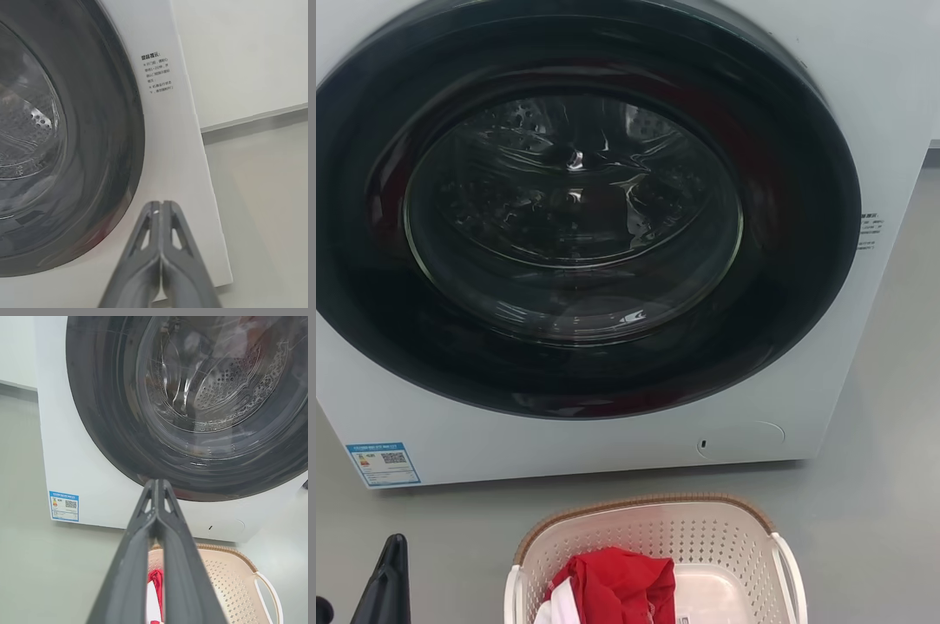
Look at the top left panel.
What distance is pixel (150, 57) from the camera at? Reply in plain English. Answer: Estimated at 38.1 cm.
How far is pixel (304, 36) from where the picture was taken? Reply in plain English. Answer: Somewhere near 91.3 cm.
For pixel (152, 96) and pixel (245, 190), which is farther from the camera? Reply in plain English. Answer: It's pixel (245, 190).
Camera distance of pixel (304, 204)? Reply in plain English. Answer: 72.7 cm.
